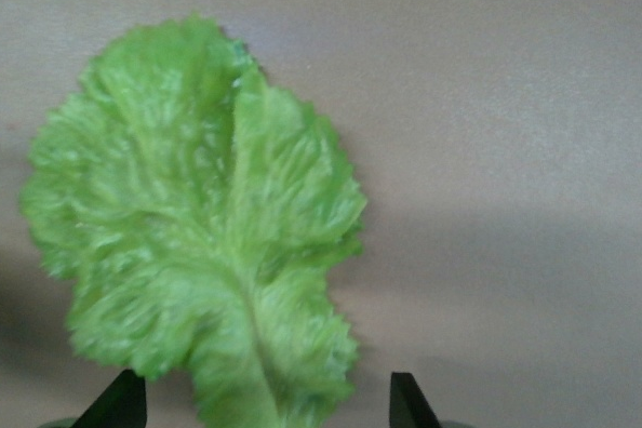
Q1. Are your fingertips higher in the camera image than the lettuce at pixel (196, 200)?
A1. No.

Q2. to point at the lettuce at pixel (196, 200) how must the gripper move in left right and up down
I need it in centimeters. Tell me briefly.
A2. Just 2.5 cm left and 7.2 cm up.

